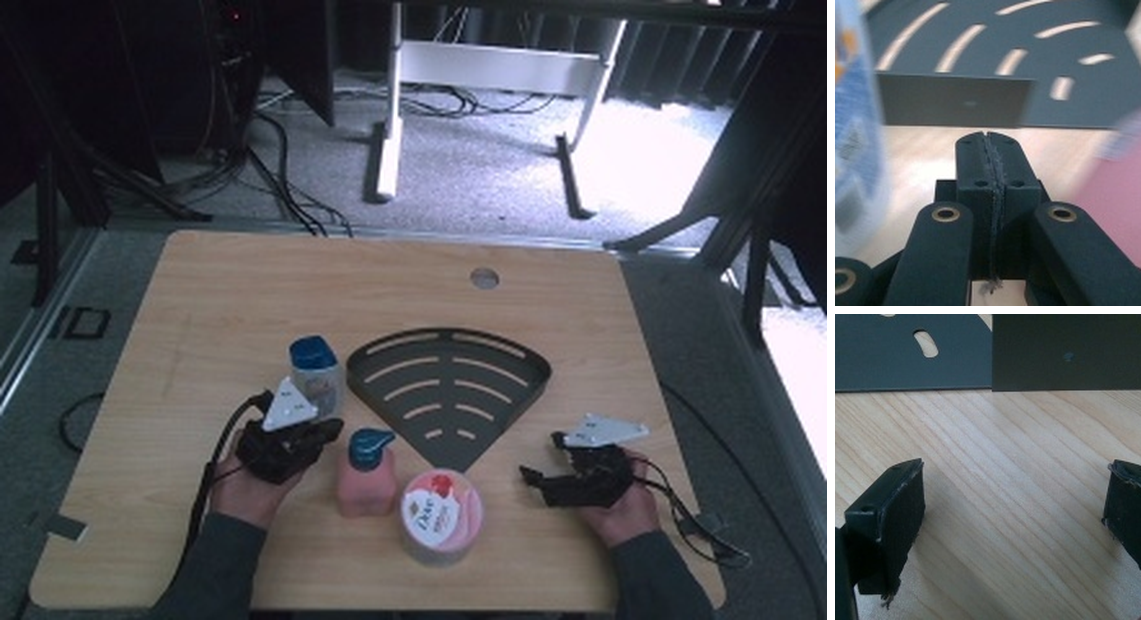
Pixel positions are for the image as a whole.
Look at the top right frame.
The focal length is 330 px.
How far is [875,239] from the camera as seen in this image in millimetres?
158

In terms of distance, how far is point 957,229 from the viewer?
6.8 cm

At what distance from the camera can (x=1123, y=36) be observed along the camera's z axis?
0.900 ft

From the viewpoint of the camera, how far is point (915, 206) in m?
0.171

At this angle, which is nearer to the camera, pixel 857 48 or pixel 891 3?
pixel 857 48

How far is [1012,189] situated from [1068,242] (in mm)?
20

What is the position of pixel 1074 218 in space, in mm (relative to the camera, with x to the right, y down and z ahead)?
(18, 14, 75)

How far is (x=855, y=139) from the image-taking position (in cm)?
10.6

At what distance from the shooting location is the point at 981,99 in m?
0.185

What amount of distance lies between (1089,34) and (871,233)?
0.730 feet

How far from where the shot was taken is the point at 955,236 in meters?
0.066

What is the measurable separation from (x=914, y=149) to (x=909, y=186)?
0.081ft

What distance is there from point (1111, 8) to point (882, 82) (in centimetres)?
21.9

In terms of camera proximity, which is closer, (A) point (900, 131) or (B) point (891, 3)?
(A) point (900, 131)

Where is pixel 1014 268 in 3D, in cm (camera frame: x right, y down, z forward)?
(0.6, 3.0, 8.7)

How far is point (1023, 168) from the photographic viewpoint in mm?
92

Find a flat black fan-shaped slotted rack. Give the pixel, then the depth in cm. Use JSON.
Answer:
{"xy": [1012, 36], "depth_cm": 25.9}

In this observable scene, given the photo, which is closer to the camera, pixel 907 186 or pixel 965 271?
pixel 965 271
